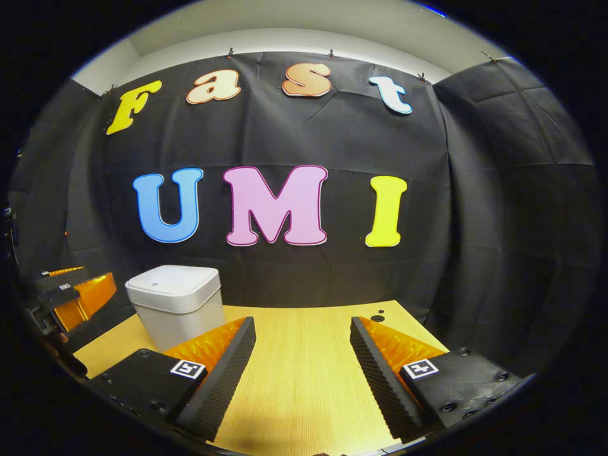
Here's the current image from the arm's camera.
Operator: What is the depth value of the bin at pixel (178, 303)? Tell me briefly.
Robot: Roughly 12.1 inches.
Operator: How distant is the bin at pixel (178, 303) from pixel (450, 258)? Tell me briefly.
Robot: I'd say 42.7 inches.
Operator: The desktop at pixel (301, 380) to pixel (332, 364), how far? Tell me briefly.
Robot: roughly 4.3 inches
Operator: How far back from the lens is pixel (277, 90)? Tell me briefly.
Robot: Estimated at 25.1 inches.
Operator: Am I right that pixel (235, 263) is closer to the camera than the desktop at pixel (301, 380), or not?
Robot: No
Operator: How far off is pixel (332, 364) from whoever took this picture? Tell me briefly.
Robot: Maybe 17.0 inches.
Operator: Does pixel (349, 263) sit beyond the 12 inches mark from the camera?
Robot: Yes
